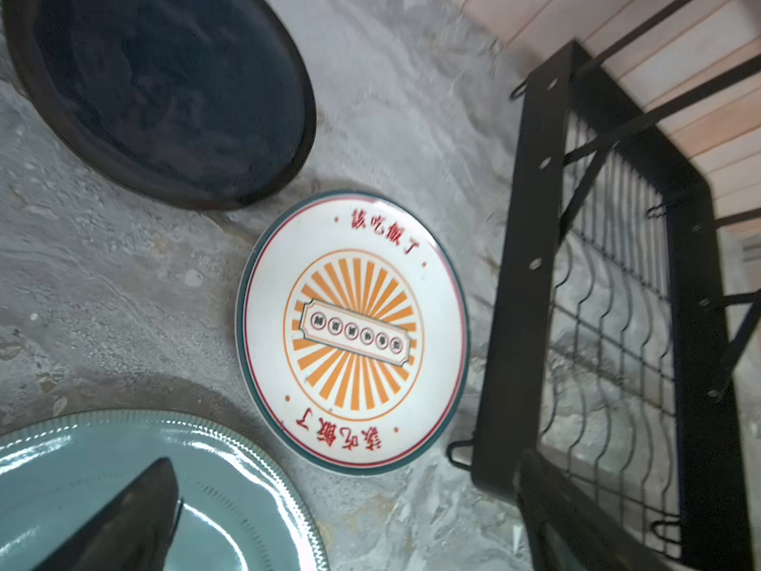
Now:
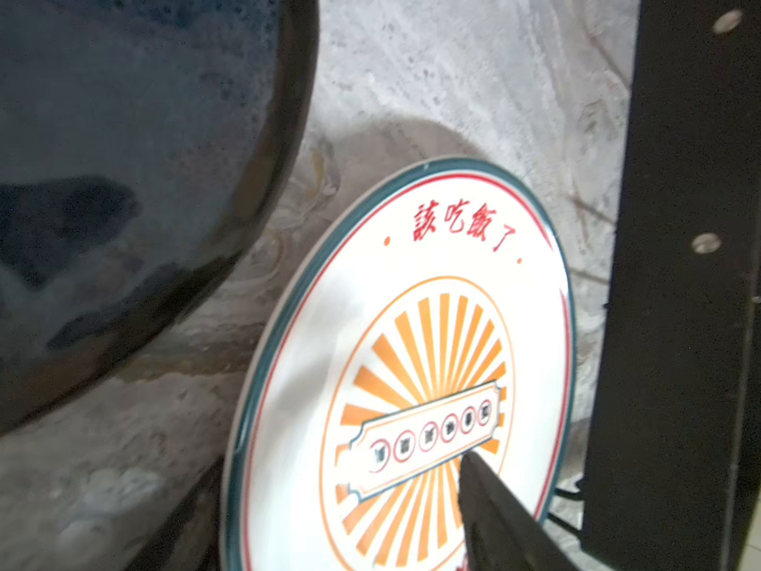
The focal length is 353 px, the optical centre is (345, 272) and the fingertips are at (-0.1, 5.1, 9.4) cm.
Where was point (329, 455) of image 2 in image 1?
[292, 302]
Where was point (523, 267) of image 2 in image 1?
[425, 269]
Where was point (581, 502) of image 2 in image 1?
[472, 446]
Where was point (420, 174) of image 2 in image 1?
[356, 194]
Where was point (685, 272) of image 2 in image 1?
[526, 280]
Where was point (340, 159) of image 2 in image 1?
[322, 188]
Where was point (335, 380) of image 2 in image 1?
[301, 269]
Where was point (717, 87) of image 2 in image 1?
[541, 191]
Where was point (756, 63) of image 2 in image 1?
[554, 178]
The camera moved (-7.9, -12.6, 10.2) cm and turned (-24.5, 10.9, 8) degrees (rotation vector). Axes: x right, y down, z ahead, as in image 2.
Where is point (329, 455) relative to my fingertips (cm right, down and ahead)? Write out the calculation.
Same point in image 1: (292, 302)
Lens distortion: small
Without the rotation = (292, 302) rotated by (24.5, -10.9, -8) degrees = (209, 157)
Parallax in y = 157 - 455 = -298 px
Pixels from centre = 157 - 272 = -115 px
Depth = (focal length · move down - pixels from centre · move ahead) / parallax = (353 · (-12.6) - (-115) · 10.2) / (-298) = (-4447.8 - (-1173)) / (-298) = -3274.8 / (-298) = 11.0 cm
Right of the camera ≈ -0.5 cm
Down from the camera ≈ 5.3 cm
From the fingertips = (right, down, depth) - fingertips = (-0.5, 5.3, 11.0) - (-0.1, 5.1, 9.4) = (-0.4, 0.2, 1.6) cm
If I closed now, would that point be between the fingertips? maybe
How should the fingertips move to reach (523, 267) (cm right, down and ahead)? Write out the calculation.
Same point in image 1: (425, 269)
Lens distortion: small
Without the rotation = (425, 269) rotated by (24.5, -10.9, -8) degrees = (348, 102)
Parallax in x = 348 - 523 = -175 px
Pixels from centre = 348 - 345 = 3 px
Depth = (focal length · move right - pixels from centre · move ahead) / parallax = (353 · (-7.9) - 3 · 10.2) / (-175) = (-2788.7 - 30.6) / (-175) = -2819.3 / (-175) = 16.1 cm
Right of the camera = (x - centre x) · depth / focal length = (523 - 345) · 16.1 / 353 = 8.1 cm
Down from the camera = (y - centre y) · depth / focal length = (267 - 272) · 16.1 / 353 = -0.2 cm
From the fingertips = (right, down, depth) - fingertips = (8.1, -0.2, 16.1) - (-0.1, 5.1, 9.4) = (8.2, -5.3, 6.7) cm
If I closed now, would that point be between the fingertips? no
